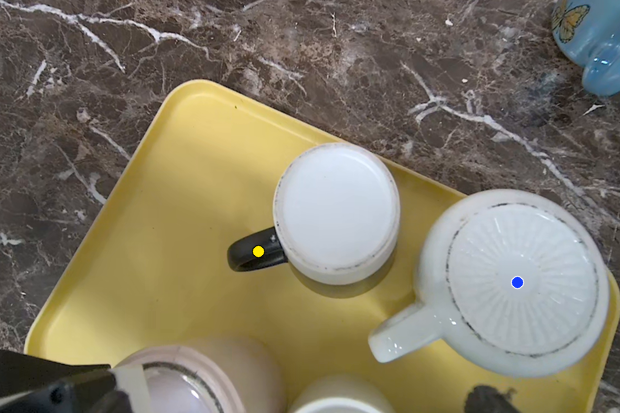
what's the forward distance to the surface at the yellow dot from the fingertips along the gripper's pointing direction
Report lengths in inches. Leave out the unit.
5.3

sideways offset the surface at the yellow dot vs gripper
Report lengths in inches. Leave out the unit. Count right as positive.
-1.0

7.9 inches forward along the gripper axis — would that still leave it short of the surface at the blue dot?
no

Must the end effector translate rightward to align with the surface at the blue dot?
yes

